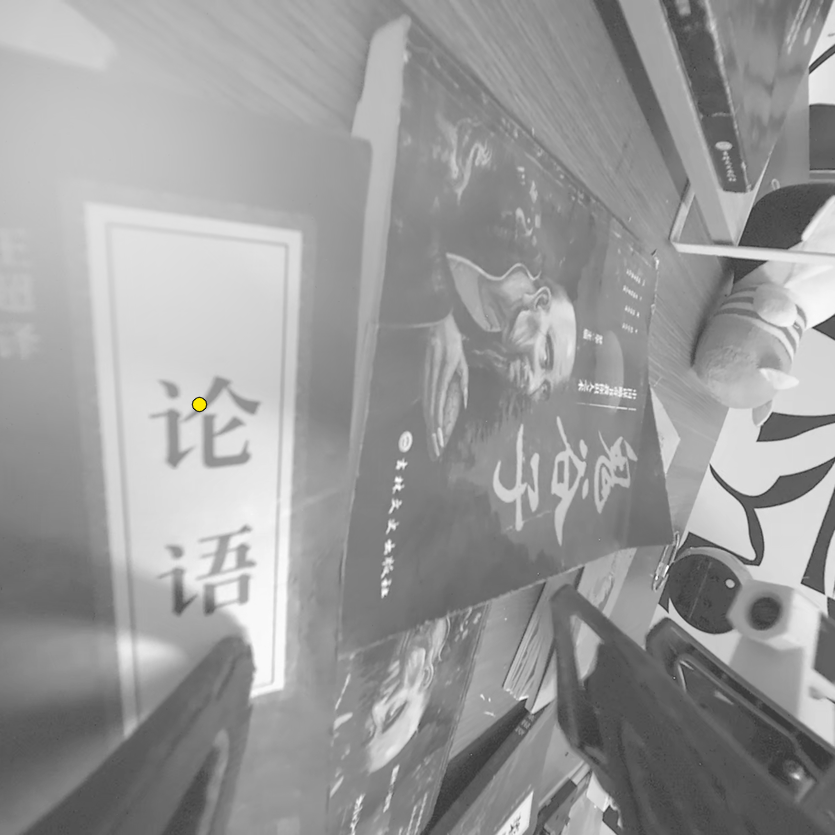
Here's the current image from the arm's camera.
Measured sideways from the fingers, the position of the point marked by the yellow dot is 4 cm left.
